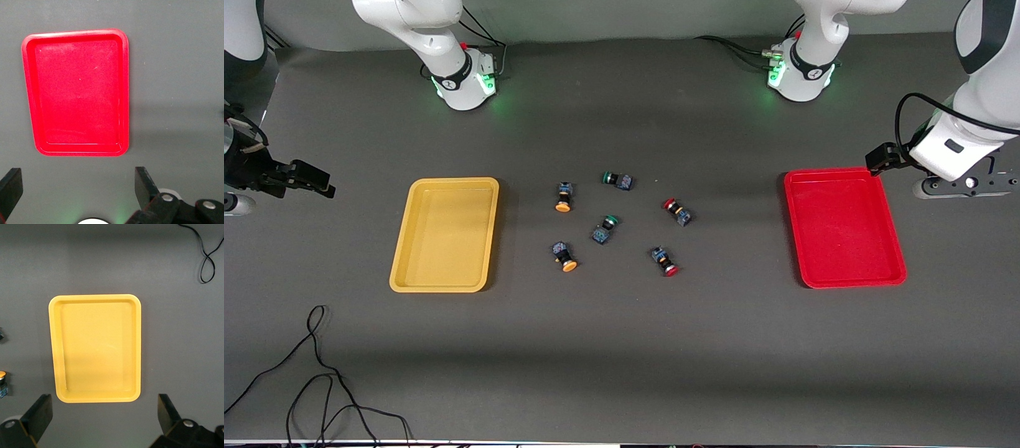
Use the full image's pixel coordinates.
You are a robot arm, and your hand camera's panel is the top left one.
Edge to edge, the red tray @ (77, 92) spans 26.7 centimeters.
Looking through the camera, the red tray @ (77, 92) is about 52.5 centimeters away.
